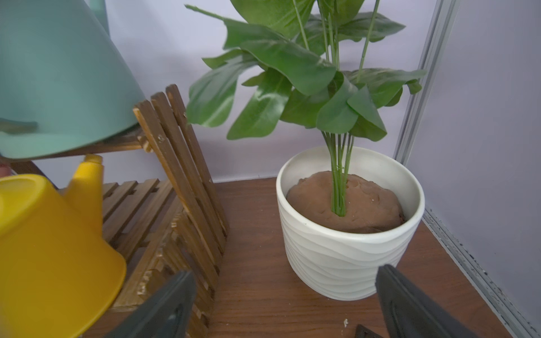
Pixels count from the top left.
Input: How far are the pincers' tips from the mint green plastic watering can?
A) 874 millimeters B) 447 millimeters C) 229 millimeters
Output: C) 229 millimeters
